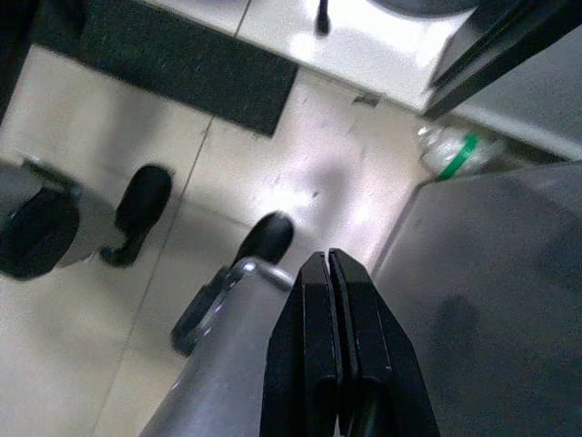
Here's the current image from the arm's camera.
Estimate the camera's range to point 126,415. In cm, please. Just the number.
65.5
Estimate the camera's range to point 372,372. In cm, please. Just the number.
6.5
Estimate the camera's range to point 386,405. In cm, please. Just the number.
6.2
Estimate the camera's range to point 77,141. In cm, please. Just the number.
63.4
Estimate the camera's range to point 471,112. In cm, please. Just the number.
53.4
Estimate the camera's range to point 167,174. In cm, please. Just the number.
62.6
